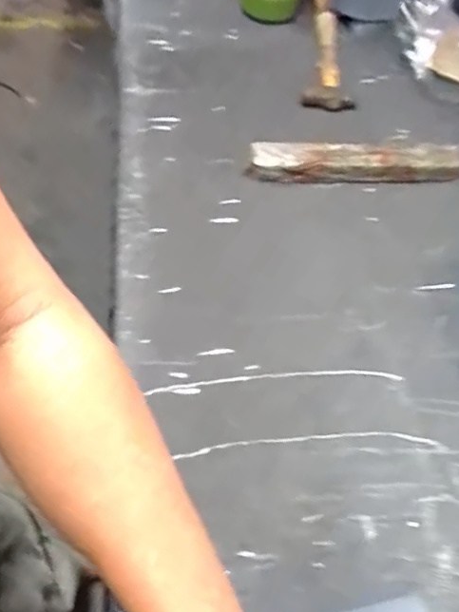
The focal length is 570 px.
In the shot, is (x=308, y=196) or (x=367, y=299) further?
(x=308, y=196)

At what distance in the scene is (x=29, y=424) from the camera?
0.284 meters

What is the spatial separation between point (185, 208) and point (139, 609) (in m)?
0.465

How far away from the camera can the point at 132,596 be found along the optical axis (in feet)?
0.913

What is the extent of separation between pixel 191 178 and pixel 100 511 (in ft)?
1.551

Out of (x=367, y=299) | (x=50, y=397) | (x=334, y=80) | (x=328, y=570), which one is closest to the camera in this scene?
(x=50, y=397)

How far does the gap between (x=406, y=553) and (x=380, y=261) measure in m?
0.293

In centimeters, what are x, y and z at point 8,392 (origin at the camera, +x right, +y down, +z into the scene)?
(-10.9, 4.3, 28.4)

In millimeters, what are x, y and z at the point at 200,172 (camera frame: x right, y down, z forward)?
(-34, -159, 683)

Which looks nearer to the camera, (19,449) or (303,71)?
(19,449)

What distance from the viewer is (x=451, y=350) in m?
0.563

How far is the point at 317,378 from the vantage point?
20.71 inches

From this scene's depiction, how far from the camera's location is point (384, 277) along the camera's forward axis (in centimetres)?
60.4

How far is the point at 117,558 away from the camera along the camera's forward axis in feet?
0.916

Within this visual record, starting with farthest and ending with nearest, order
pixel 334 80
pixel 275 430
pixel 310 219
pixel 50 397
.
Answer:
1. pixel 334 80
2. pixel 310 219
3. pixel 275 430
4. pixel 50 397

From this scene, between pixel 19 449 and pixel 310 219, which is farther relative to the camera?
pixel 310 219

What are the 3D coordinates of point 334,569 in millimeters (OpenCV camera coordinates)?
(80, 202, 432)

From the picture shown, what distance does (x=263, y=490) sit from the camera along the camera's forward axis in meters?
0.463

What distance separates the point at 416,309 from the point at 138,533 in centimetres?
41.0

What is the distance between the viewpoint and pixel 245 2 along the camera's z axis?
38.38 inches

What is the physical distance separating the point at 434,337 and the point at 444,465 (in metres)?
0.141

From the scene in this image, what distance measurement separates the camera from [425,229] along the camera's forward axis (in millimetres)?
622

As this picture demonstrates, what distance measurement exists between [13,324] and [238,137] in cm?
51.1
